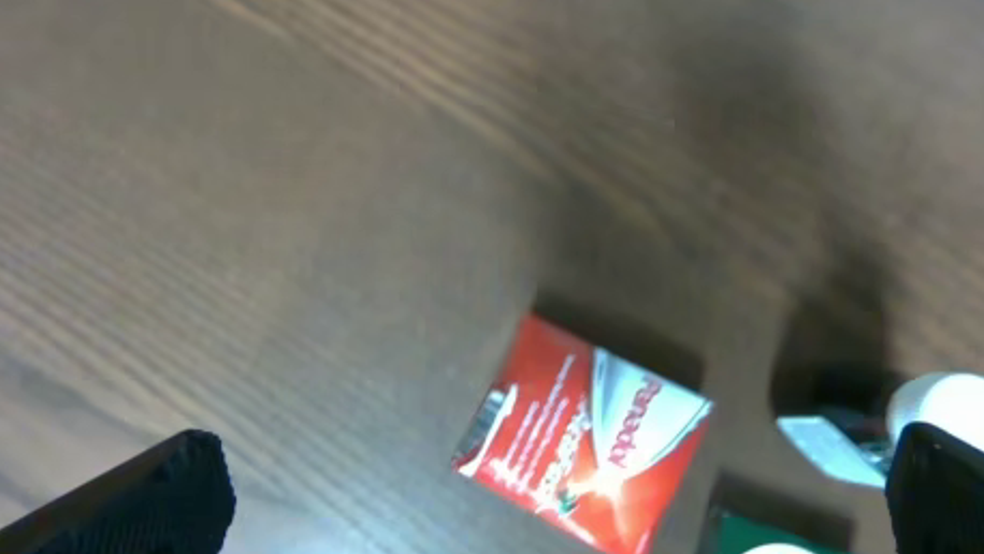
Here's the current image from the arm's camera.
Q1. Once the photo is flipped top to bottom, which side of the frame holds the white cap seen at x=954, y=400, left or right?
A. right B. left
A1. A. right

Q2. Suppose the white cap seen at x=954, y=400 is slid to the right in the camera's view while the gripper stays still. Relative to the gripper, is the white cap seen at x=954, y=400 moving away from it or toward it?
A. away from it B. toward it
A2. A. away from it

